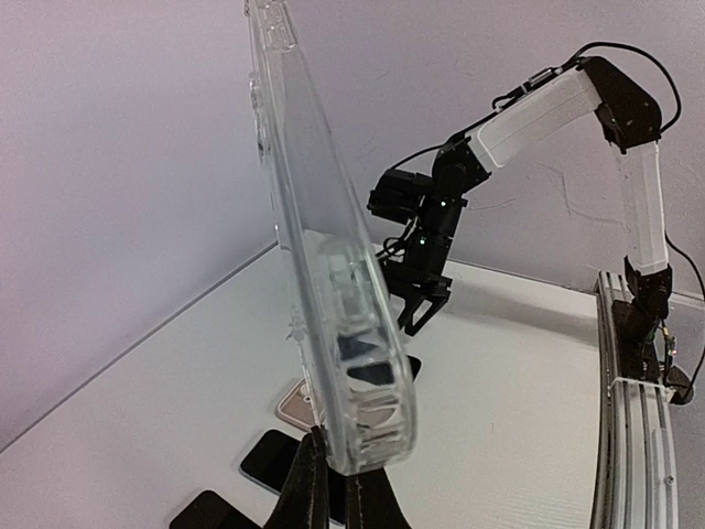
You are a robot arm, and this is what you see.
Between the surface at (58, 88) and the surface at (350, 119), the one closer to the camera is the surface at (58, 88).
The depth of the surface at (561, 245) is 67 centimeters.
The surface at (459, 388) is at a depth of 48 centimeters.
